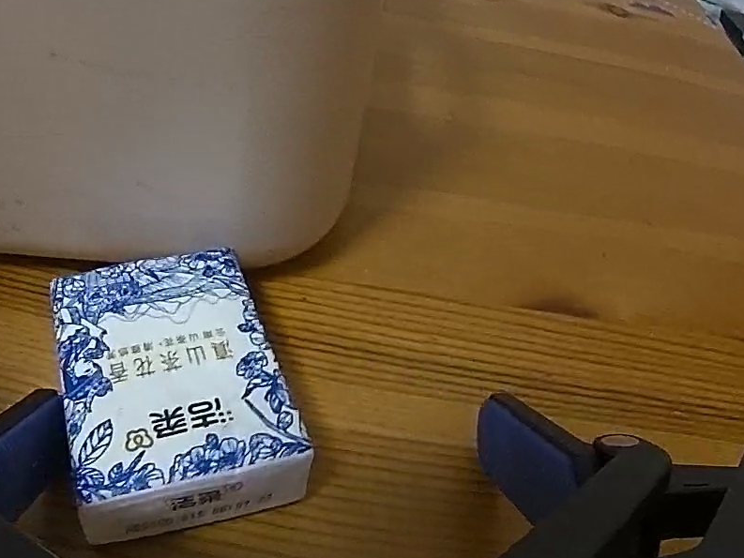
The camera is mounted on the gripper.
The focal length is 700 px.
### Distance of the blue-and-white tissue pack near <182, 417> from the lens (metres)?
It's 0.130 m away.

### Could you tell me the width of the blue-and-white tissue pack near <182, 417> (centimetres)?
My estimate is 4.3 cm.

